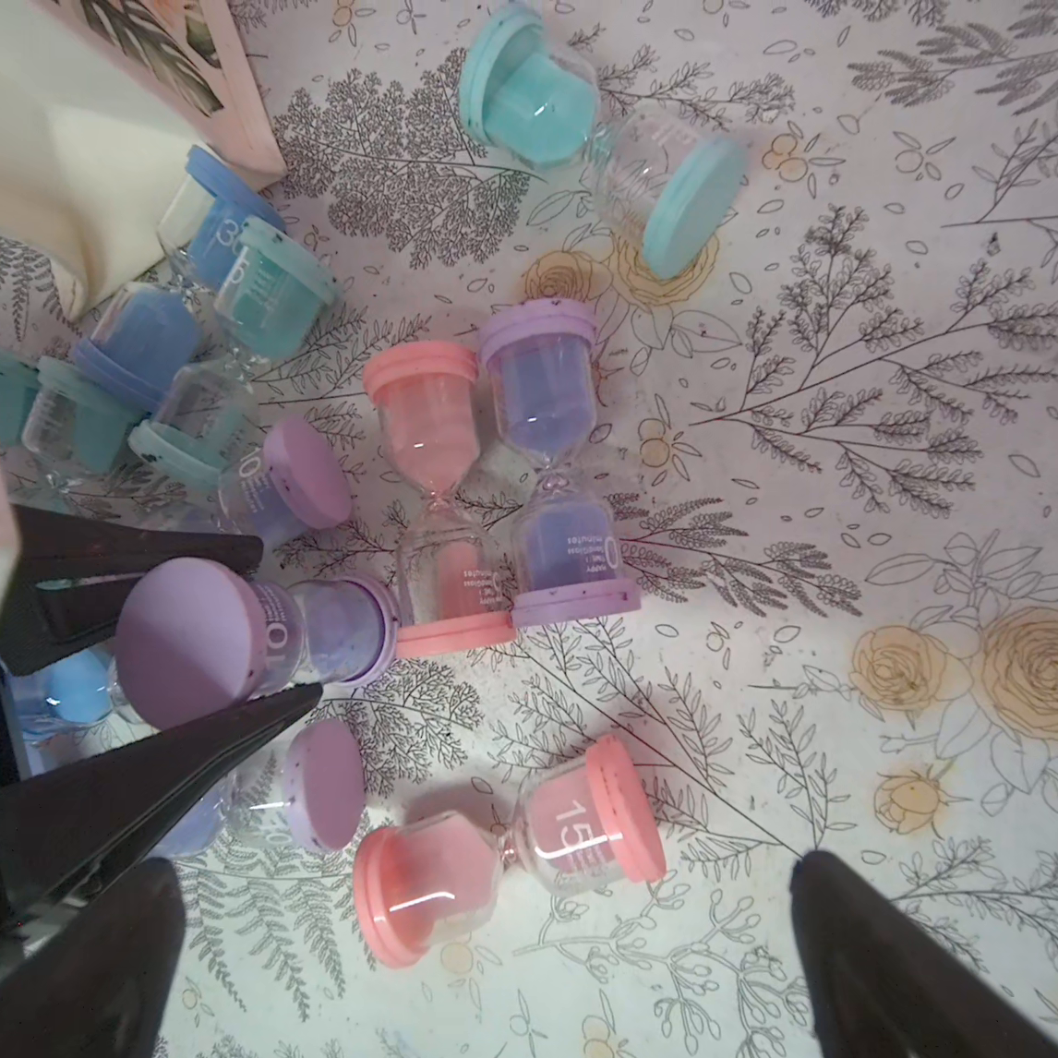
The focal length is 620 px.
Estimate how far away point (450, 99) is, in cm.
27.1
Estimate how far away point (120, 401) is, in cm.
27.6
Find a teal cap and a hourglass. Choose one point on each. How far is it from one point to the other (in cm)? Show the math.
Teal cap: pixel (700, 194), depth ~ 20.1 cm
Hourglass: pixel (423, 375), depth ~ 22.5 cm
Difference across the image ~ 10.4 cm
Depth difference = 22.5 - 20.1 = 2.4 cm
Total distance = sqrt(difference across the image**2 + depth difference**2) = sqrt(10.4**2 + 2.4**2) = 10.7 cm
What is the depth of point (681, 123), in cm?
21.7
